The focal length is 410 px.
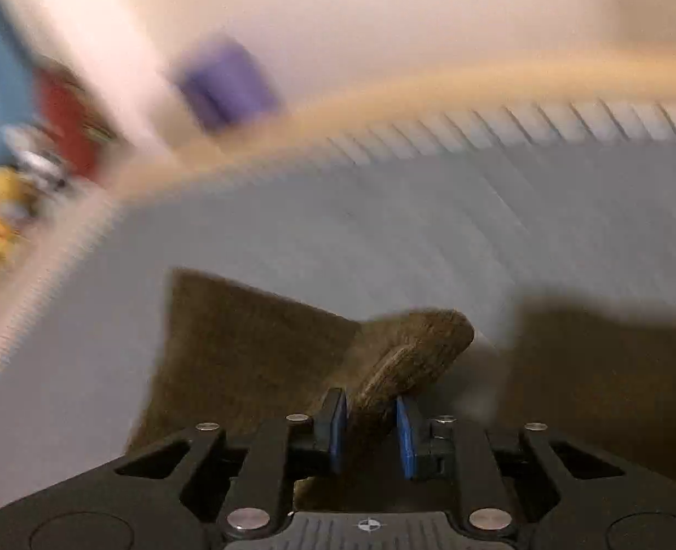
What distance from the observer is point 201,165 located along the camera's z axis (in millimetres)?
861

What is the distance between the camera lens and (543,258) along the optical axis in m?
0.250

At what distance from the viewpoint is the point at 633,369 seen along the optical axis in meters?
0.165

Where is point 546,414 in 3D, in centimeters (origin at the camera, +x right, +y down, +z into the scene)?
(10.4, 7.0, 17.8)

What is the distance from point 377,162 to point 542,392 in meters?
0.349

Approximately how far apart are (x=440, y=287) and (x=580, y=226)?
0.366ft

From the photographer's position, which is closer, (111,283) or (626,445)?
(626,445)

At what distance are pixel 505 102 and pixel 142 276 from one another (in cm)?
59.5

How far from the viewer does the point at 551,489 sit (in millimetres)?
59

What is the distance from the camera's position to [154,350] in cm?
43.5

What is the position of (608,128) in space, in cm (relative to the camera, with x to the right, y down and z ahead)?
(24.8, -14.3, 30.5)

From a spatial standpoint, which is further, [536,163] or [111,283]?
[111,283]

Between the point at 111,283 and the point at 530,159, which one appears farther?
the point at 111,283

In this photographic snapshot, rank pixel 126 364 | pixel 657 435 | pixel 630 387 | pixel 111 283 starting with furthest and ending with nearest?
pixel 111 283 > pixel 126 364 > pixel 630 387 > pixel 657 435

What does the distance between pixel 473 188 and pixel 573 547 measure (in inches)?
13.12

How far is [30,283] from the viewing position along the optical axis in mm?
914

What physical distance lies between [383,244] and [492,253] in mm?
101

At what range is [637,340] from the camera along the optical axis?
174 millimetres

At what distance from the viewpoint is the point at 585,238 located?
24.1cm

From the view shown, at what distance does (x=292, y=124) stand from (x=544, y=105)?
1.287ft

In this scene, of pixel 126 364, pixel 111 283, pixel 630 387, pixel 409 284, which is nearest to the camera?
pixel 630 387

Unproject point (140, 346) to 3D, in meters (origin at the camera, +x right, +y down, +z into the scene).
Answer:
(-0.248, 0.084, 0.464)

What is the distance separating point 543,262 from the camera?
0.811ft
